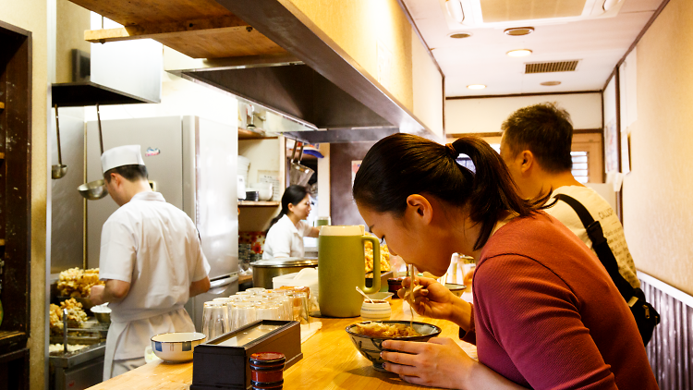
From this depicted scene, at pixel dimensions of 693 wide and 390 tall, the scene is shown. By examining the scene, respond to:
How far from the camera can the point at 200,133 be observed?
14.1 ft

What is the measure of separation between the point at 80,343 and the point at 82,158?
1.75 meters

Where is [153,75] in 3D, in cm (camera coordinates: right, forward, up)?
(-116, 337, 72)

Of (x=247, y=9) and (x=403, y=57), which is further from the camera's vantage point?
(x=403, y=57)

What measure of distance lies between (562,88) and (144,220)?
4.99 metres

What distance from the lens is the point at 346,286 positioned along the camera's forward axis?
198cm

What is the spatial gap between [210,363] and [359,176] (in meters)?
0.51

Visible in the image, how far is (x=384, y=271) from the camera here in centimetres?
275

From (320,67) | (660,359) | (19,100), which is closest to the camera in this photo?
(320,67)

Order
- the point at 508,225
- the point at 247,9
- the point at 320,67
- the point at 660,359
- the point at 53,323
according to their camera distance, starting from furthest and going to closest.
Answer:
the point at 660,359
the point at 53,323
the point at 320,67
the point at 247,9
the point at 508,225

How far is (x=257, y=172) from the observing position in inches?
227

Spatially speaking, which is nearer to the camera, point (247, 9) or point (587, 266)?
point (587, 266)

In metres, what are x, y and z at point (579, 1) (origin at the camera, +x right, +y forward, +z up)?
(1.33, 3.17, 1.10)

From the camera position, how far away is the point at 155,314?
310cm

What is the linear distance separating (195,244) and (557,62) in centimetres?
371

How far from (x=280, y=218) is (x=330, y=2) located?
3473 mm

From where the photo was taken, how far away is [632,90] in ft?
15.4

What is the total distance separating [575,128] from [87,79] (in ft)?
17.5

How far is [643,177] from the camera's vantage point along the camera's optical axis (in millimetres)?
4422

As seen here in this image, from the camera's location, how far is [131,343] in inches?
119

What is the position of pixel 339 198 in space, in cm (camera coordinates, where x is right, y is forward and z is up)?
(-9, 730, -4)

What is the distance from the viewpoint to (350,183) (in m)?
7.38

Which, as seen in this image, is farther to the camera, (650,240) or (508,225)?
(650,240)
